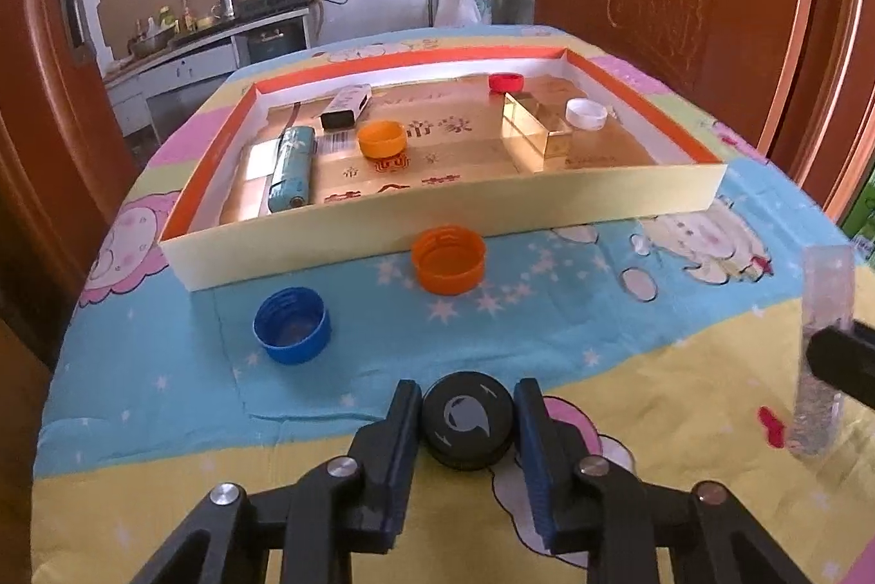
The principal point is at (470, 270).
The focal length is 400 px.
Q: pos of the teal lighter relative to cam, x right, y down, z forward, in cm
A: (-10.3, -6.9, 20.5)
